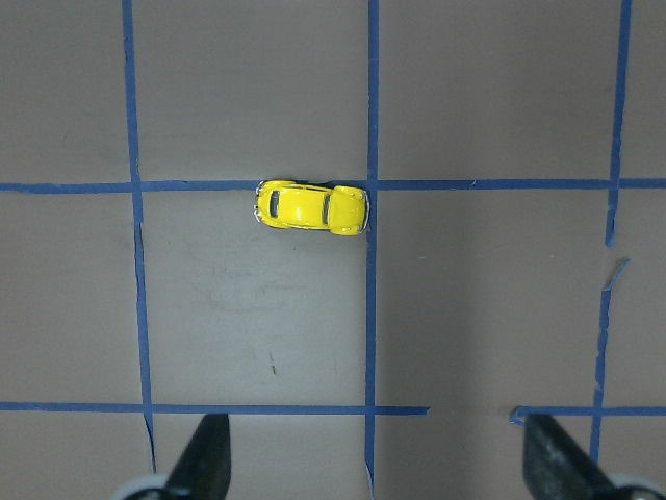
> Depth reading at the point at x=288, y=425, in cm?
52.5 cm from the camera.
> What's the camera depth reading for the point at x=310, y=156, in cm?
Somewhere near 48.8 cm.
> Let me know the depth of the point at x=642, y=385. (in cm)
I'd estimate 50.8 cm.
